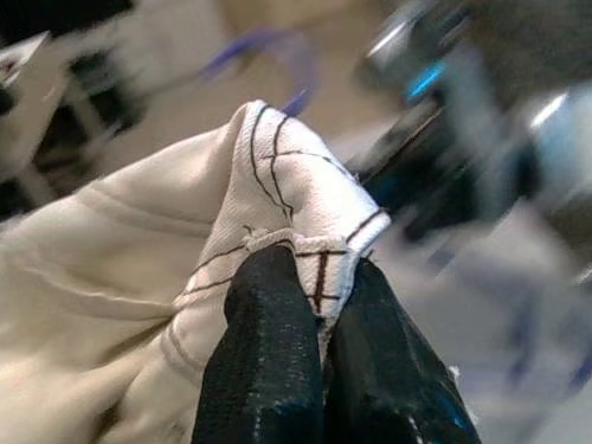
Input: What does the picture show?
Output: Two black gripper fingers pinch a piece of white fabric with dark stitching in front of a blurry background.
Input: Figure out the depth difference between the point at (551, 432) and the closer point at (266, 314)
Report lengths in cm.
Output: Approx. 22.3cm
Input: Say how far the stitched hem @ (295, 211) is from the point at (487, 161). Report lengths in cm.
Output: Approx. 17.9cm
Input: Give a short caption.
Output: Gripper holding white stitched fabric
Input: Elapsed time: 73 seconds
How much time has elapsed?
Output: The elapsed time is 73 seconds.
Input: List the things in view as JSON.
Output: ["white fabric with dark stitching", "black gripper fingers", "blurry robotic-looking equipment", "blurry purple curved object"]
